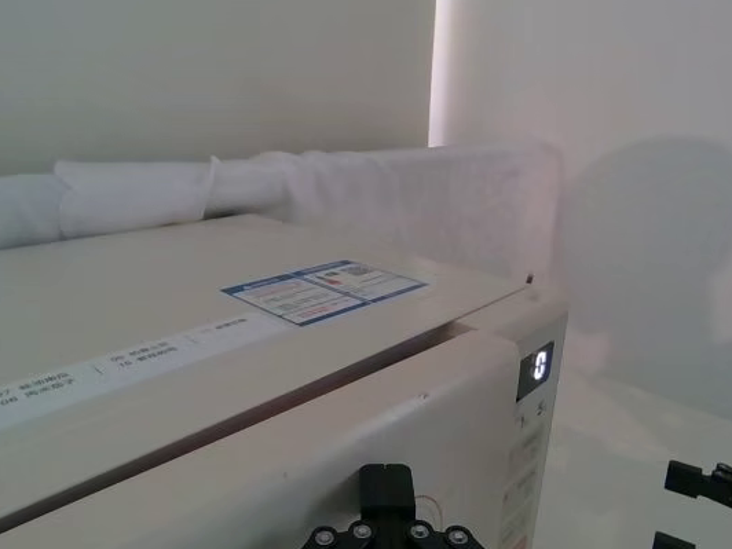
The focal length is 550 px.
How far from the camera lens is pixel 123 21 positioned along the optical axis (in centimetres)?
48.7

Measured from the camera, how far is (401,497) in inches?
6.17

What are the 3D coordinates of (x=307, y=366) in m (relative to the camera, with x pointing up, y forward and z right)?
(-0.034, 0.201, -0.022)

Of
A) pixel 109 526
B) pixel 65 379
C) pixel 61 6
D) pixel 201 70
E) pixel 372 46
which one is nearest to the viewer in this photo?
pixel 109 526

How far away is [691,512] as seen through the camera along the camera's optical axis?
1.985 ft

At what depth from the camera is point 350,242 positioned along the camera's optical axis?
388 mm

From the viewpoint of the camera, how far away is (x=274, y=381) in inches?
7.41

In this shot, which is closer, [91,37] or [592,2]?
[91,37]

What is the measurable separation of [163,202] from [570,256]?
677 mm

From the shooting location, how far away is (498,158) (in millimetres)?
773

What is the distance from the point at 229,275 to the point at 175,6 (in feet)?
1.175

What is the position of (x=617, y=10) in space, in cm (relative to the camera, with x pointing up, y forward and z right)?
(37.3, 78.0, 35.4)

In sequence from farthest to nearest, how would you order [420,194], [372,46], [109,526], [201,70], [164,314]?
[372,46] → [420,194] → [201,70] → [164,314] → [109,526]

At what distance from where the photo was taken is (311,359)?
0.206 metres

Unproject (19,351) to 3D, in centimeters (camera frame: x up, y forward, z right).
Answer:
(-2.9, 20.3, -13.2)

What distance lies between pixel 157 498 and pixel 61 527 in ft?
0.079

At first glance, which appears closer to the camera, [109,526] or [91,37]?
[109,526]

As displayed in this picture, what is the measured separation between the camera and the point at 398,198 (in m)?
0.633

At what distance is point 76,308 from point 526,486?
0.251m

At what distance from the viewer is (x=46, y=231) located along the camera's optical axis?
35.7cm

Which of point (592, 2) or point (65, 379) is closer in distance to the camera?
point (65, 379)

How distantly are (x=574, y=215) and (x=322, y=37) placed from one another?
471 millimetres
